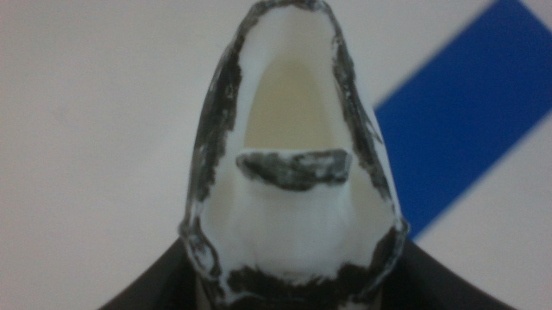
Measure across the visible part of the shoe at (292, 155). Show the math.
Physical size ≈ 15.5 cm
Edge pixels: (192, 155), (386, 155)
Apparent size = 386 − 192 = 194 px
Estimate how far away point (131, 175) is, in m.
0.317
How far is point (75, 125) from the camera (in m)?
0.323
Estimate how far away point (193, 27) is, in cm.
33.4
